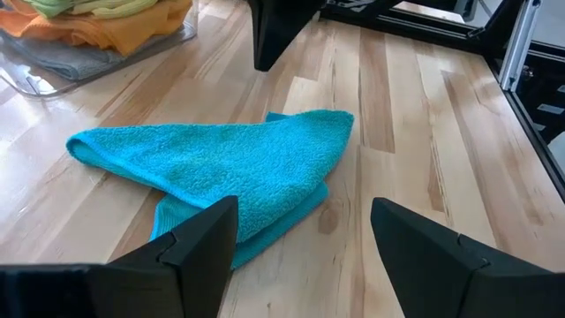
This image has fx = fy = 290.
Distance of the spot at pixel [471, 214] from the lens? about 277 mm
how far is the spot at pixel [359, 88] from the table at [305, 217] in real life about 222 mm
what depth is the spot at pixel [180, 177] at about 223 mm
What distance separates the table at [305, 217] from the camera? about 249 mm
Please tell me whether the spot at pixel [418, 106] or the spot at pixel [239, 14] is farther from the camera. the spot at pixel [239, 14]
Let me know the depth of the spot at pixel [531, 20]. about 433 mm
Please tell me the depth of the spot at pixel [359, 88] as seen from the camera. about 391 mm
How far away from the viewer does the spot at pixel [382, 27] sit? about 515 mm
